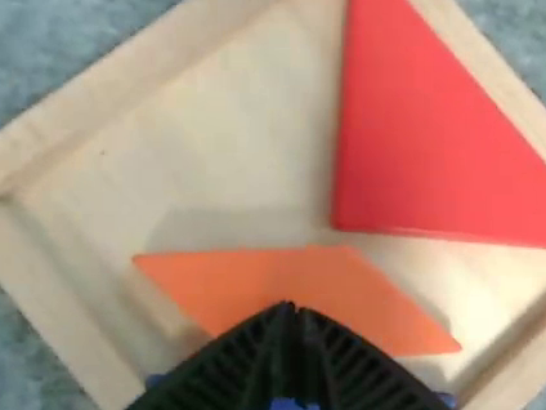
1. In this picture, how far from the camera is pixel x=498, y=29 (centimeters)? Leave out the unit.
14.7
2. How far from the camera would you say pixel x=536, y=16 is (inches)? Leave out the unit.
5.8
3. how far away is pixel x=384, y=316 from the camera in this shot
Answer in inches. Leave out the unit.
5.0
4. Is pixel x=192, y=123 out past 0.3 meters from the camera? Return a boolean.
false
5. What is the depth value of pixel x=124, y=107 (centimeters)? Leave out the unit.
13.5
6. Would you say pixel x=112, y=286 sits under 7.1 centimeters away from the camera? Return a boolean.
false
